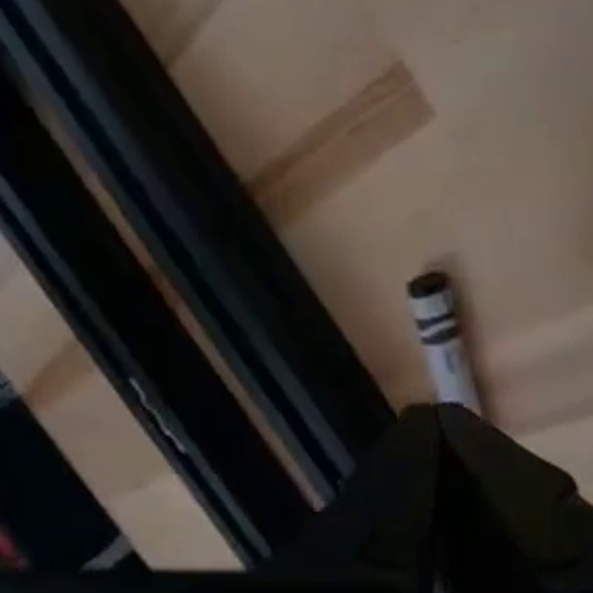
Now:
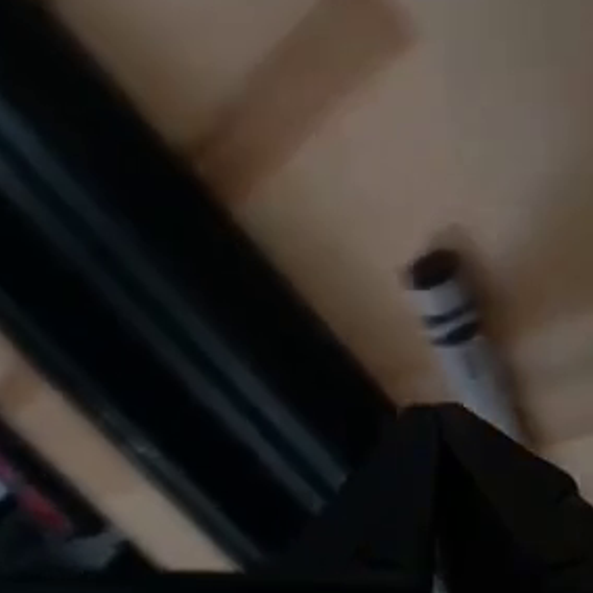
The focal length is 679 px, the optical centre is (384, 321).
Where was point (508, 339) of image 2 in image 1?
[480, 342]
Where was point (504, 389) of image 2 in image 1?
[476, 382]
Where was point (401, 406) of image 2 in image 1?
[398, 403]
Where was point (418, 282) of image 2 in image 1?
[414, 293]
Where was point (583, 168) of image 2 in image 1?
[538, 216]
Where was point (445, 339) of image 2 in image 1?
[432, 338]
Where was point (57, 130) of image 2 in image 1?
[158, 158]
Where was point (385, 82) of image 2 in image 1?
[406, 146]
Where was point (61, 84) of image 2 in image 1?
[165, 125]
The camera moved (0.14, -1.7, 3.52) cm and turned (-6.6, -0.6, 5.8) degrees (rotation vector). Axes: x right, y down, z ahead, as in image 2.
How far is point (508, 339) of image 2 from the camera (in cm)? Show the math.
Same point in image 1: (480, 342)
Lens distortion: small
With the camera's turn undone = (480, 342) rotated by (6.6, 0.6, -5.8) degrees = (485, 253)
Parallax in y = 253 - 339 = -86 px
Pixels from centre = 253 - 321 = -68 px
Depth = (focal length · move down - pixels from centre · move ahead) / parallax = (679 · (-1.7) - (-68) · 3.52) / (-86) = (-1154.3 - (-239.36)) / (-86) = -914.94 / (-86) = 10.6 cm
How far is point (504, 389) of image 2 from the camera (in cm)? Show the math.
Same point in image 1: (476, 382)
Lens distortion: small
With the camera's turn undone = (476, 382) rotated by (6.6, 0.6, -5.8) degrees = (485, 294)
Parallax in y = 294 - 389 = -95 px
Pixels from centre = 294 - 321 = -27 px
Depth = (focal length · move down - pixels from centre · move ahead) / parallax = (679 · (-1.7) - (-27) · 3.52) / (-95) = (-1154.3 - (-95.04)) / (-95) = -1059.26 / (-95) = 11.2 cm
